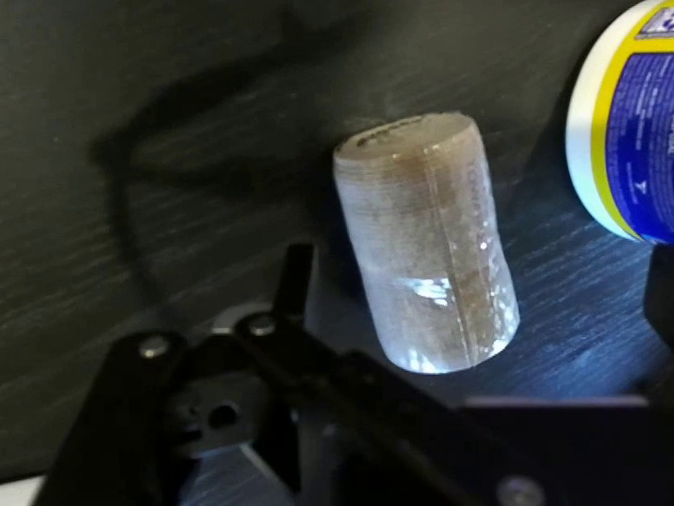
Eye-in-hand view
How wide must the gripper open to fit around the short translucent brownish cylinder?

4.8 centimeters.

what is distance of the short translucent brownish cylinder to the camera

19.1 centimeters.

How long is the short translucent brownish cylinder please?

8.7 centimeters.

